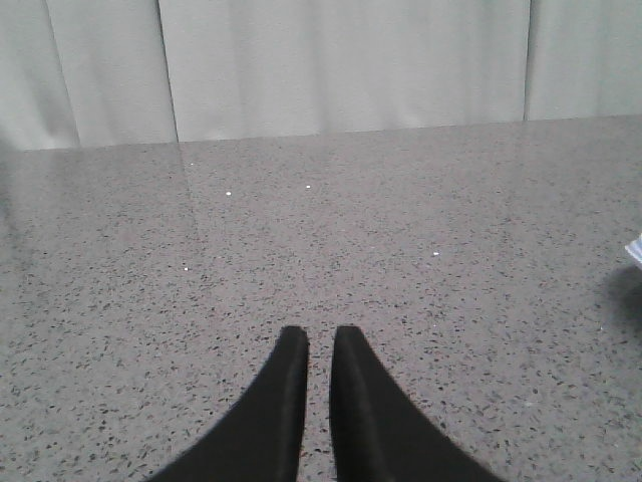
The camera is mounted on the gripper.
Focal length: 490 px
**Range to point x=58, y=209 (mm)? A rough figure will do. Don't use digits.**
four hundred thirty-one millimetres

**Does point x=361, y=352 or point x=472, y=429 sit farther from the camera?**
point x=472, y=429

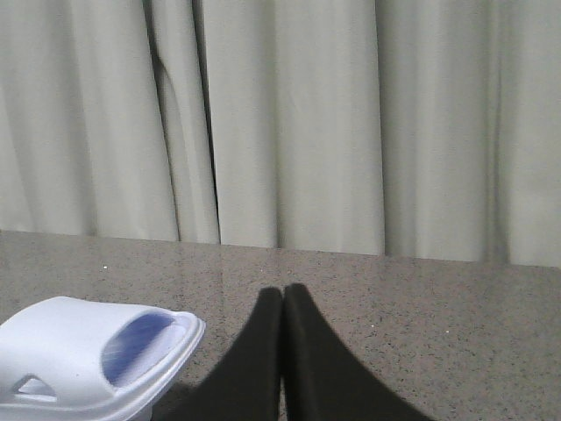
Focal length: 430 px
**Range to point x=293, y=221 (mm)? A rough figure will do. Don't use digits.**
six hundred seventy-eight millimetres

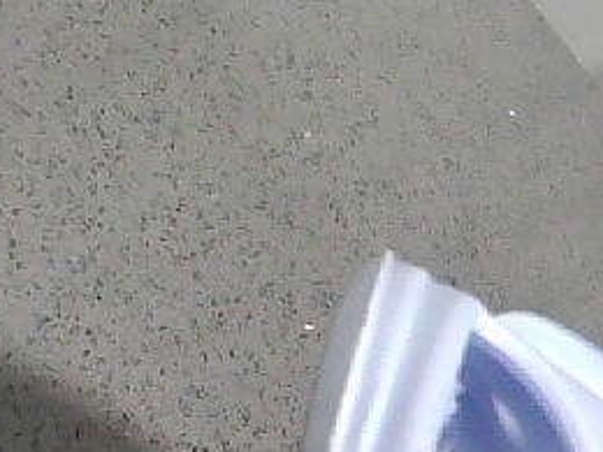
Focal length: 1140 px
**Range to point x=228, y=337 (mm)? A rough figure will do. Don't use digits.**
three hundred sixty-three millimetres

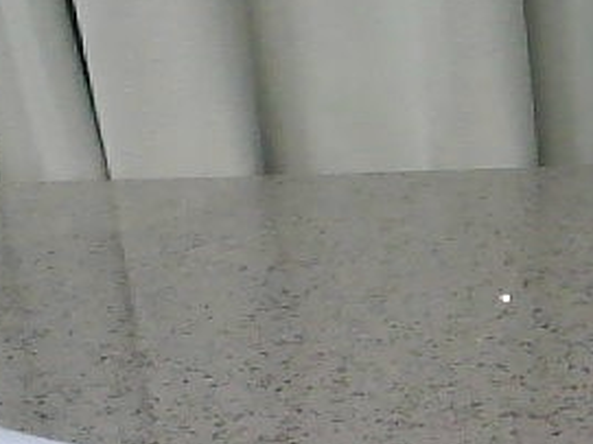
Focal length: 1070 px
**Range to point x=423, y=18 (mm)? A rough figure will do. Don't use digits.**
six hundred five millimetres

